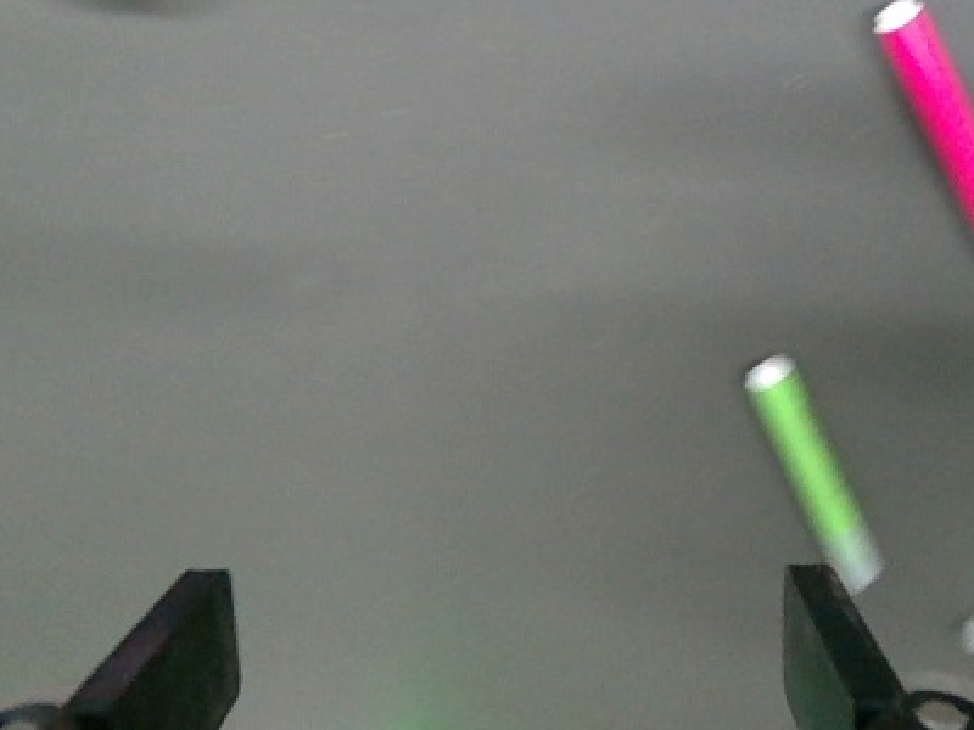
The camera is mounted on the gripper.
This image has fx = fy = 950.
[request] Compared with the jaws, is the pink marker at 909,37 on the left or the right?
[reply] right
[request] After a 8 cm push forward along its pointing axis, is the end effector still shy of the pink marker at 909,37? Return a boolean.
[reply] true
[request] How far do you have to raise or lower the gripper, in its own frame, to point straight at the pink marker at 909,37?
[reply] up by 13.3 cm
